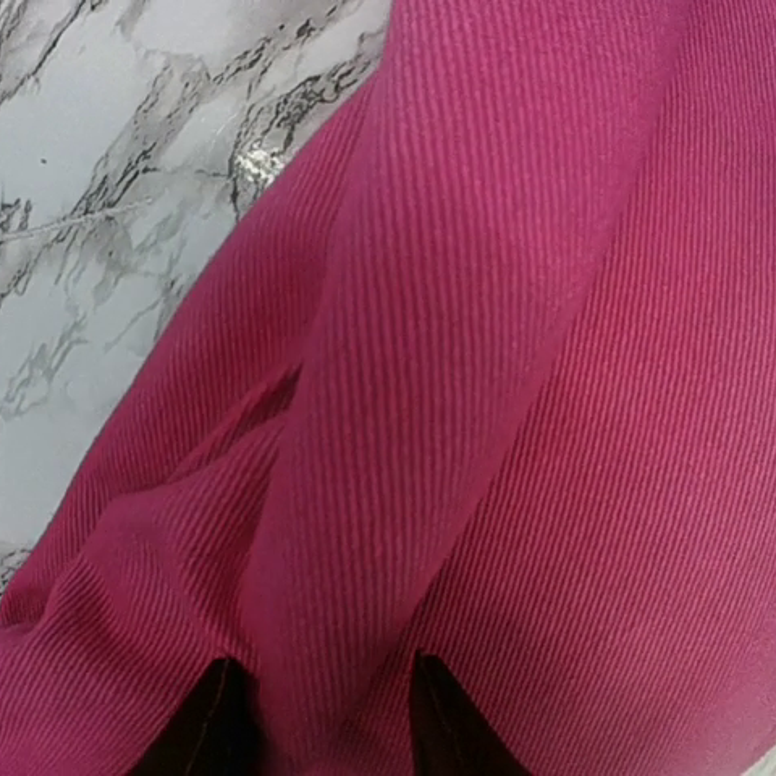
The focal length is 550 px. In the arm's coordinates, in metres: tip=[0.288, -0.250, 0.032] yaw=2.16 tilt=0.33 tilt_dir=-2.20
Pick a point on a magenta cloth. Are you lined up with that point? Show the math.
Magenta cloth: at (482, 404)
Spot straight below the gripper: (327, 682)
Offset right in the image ~ 0.024 m
Offset up in the image ~ 0.054 m
Image right, in the arm's axes = (cos(yaw), sin(yaw)) = (cos(2.16), sin(2.16)) = (-0.556, 0.831)
Image up, in the arm's axes = (-sin(yaw), cos(yaw)) = (-0.831, -0.556)
Move = offset right * image right + offset up * image up = 0.024 * (-0.556, 0.831) + 0.054 * (-0.831, -0.556) = (-0.058, -0.010) m
Goal = tip + move = (0.288, -0.250) + (-0.058, -0.010) = (0.230, -0.260) m
Length of the move = sqrt((-0.058)**2 + (-0.010)**2) = 0.059 m
Lined up (within 0.02 m)? 0.059 >= 0.02, so no
